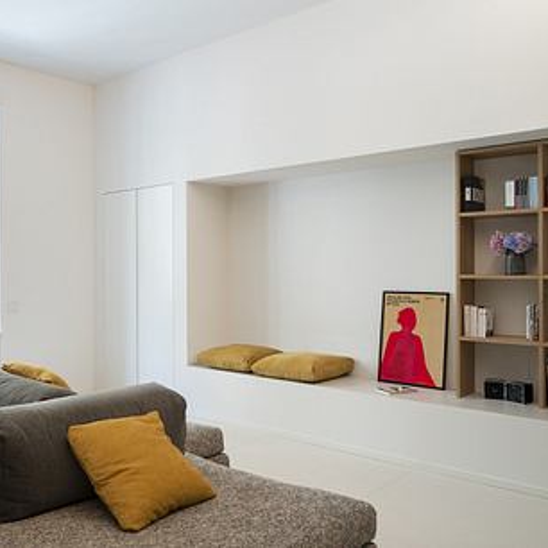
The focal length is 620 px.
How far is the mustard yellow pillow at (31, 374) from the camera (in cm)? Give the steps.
Endpoints: (2, 363), (67, 382)
Actual size: about 34.3 cm
Size in the image = sqrt((67 - 2)^2 + (382 - 363)^2) = 68 px
Distance = focal length * actual size / size in the image = 620 * 34.3 / 68 = 312.7 cm
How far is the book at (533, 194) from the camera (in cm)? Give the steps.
Endpoints: (532, 175), (534, 208)
Actual size: about 19.8 cm
Size in the image = sqrt((534 - 532)^2 + (208 - 175)^2) = 33 px
Distance = focal length * actual size / size in the image = 620 * 19.8 / 33 = 372.0 cm
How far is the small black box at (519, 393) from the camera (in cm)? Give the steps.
Endpoints: (505, 392), (533, 392)
Actual size: about 17.1 cm
Size in the image = 533 - 505 = 28 px
Distance = focal length * actual size / size in the image = 620 * 17.1 / 28 = 378.6 cm
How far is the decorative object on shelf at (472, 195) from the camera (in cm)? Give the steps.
Endpoints: (472, 174), (472, 211)
Actual size: about 23.6 cm
Size in the image = 211 - 174 = 37 px
Distance = focal length * actual size / size in the image = 620 * 23.6 / 37 = 395.5 cm
